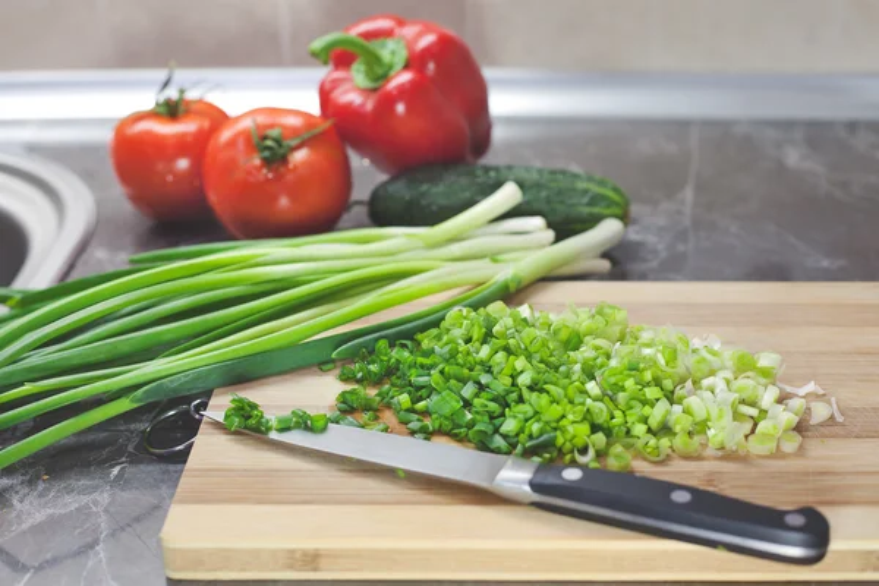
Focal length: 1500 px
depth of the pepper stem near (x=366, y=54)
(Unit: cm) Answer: 74.3 centimetres
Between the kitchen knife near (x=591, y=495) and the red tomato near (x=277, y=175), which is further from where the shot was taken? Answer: The red tomato
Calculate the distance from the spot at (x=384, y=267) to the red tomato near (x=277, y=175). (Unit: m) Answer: 0.081 metres
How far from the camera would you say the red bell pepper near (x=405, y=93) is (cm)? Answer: 74.3 centimetres
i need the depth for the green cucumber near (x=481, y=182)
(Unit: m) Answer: 0.725 metres
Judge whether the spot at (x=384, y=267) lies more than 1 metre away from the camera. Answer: No
